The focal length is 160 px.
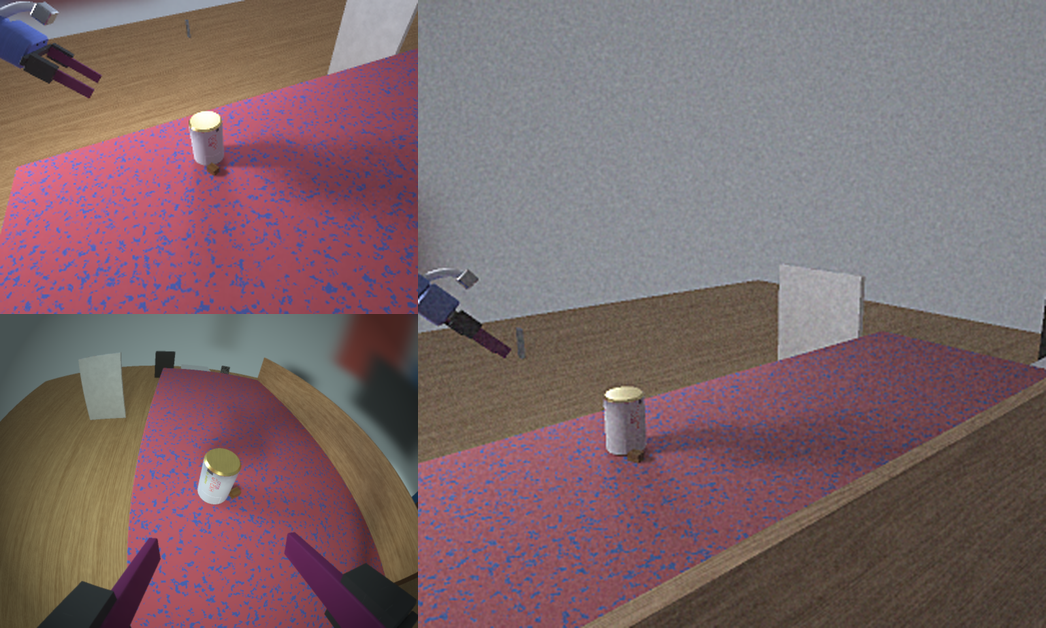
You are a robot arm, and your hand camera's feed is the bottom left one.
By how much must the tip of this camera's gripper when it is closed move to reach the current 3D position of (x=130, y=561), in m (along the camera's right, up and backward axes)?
(-0.158, -0.116, -0.148)

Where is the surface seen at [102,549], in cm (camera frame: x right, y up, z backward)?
(-72.3, -53.3, -86.5)

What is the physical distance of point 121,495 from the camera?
1.17 m

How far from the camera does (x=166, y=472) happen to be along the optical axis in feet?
1.34

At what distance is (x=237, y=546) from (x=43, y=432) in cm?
274.3

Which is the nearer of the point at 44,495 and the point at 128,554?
the point at 128,554

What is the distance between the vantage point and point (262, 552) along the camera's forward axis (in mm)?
311

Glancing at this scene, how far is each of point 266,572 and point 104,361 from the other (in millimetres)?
2087

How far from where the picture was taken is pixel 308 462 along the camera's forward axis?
0.55m

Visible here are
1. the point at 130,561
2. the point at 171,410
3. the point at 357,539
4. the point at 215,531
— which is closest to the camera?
the point at 130,561

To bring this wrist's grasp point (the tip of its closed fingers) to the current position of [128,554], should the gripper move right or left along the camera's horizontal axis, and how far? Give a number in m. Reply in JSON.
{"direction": "left", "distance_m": 0.163}

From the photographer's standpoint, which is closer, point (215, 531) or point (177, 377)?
point (215, 531)

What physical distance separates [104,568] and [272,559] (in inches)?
41.23

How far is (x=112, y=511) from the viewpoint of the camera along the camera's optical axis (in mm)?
1065

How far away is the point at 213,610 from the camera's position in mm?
220

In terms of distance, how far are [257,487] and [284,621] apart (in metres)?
0.34

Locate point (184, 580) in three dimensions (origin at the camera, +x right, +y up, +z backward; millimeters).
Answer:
(-46, -199, -251)

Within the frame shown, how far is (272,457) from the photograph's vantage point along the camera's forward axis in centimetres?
52.7

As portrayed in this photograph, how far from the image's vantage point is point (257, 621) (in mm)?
209

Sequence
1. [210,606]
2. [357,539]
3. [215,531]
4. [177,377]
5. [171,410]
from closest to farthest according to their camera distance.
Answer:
[210,606]
[215,531]
[357,539]
[171,410]
[177,377]

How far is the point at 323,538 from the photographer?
348mm

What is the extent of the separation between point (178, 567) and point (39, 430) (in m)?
2.82

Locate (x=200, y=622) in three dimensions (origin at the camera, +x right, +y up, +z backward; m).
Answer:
(-0.014, -0.263, -0.202)

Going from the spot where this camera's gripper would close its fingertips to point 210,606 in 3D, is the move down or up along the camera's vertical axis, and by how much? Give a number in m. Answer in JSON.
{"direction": "down", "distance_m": 0.186}

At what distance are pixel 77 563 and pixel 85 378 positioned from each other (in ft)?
6.08

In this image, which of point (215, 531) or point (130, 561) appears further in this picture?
point (215, 531)

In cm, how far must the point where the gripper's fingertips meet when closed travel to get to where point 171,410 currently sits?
61.4
